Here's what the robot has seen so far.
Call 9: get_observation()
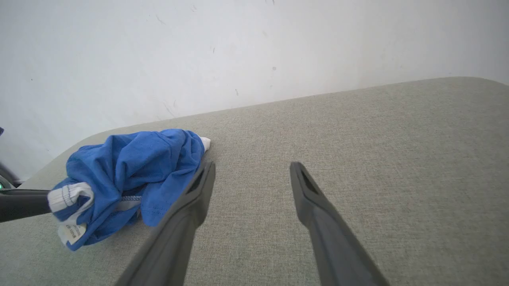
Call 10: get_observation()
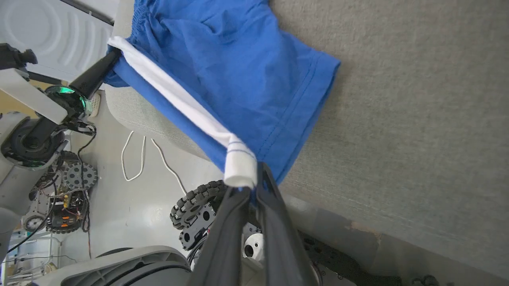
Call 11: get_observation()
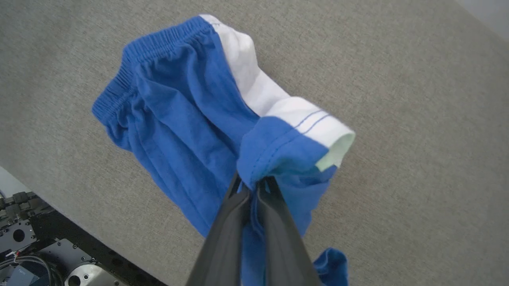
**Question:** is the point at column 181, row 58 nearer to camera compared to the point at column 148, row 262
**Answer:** Yep.

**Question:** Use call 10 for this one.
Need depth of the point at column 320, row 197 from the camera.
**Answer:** 16.8 centimeters.

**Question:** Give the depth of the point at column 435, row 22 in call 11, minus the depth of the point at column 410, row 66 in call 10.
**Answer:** 9.8 centimeters.

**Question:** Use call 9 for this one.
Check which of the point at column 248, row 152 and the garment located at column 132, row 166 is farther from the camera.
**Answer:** The point at column 248, row 152.

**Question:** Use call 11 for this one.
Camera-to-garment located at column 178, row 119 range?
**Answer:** 15.2 centimeters.

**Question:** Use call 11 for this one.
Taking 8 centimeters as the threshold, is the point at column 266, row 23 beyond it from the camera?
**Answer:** Yep.

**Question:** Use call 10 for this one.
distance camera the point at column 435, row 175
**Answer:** 12.1 centimeters.

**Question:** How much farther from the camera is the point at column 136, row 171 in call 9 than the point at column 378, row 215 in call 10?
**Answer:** 7.4 centimeters.

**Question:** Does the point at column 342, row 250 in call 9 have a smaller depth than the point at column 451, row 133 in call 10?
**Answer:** Yep.

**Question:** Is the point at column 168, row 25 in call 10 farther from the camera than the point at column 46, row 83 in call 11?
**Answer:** Yep.

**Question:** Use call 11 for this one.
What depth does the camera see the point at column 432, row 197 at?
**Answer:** 19.8 centimeters.

